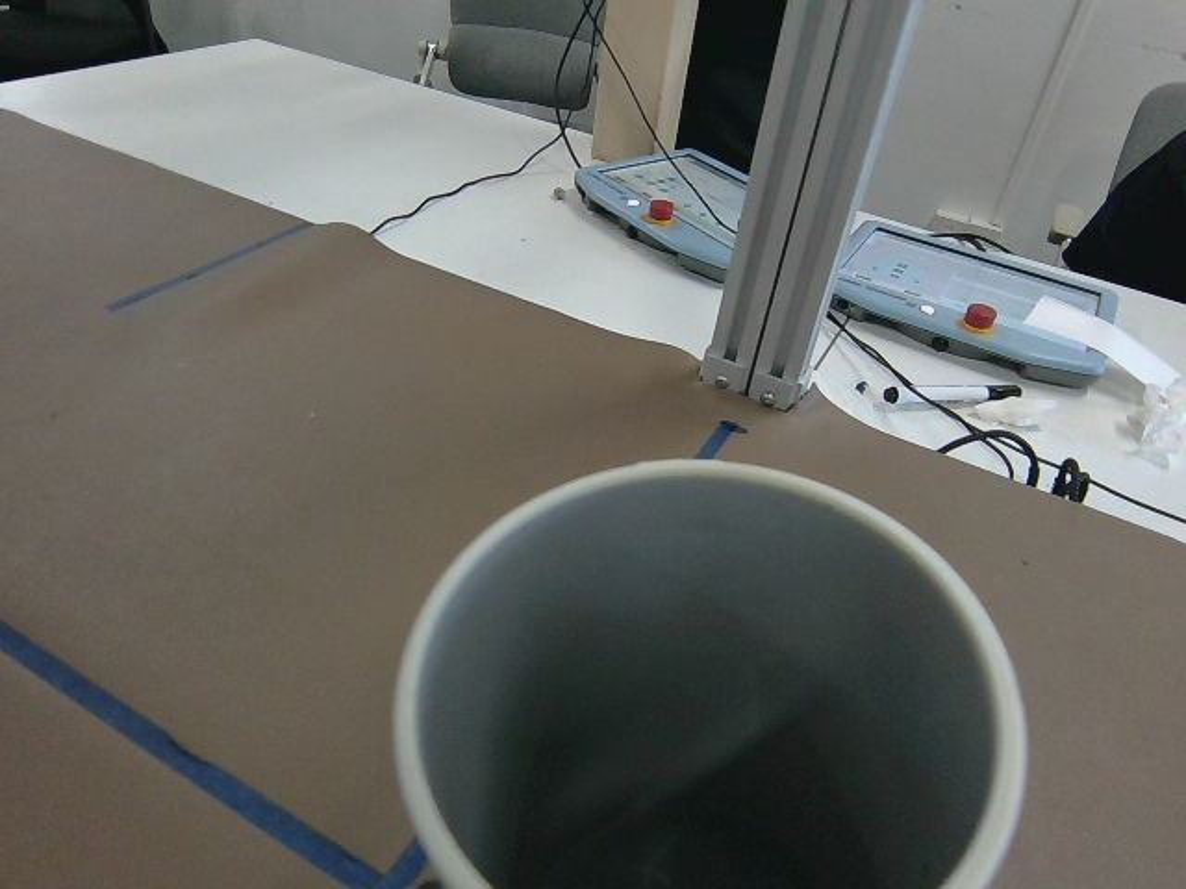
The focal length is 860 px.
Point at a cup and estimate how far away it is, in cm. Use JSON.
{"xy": [693, 675], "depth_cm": 14.5}
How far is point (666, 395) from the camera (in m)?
0.570
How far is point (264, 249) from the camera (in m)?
0.675
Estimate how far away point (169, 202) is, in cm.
72.5
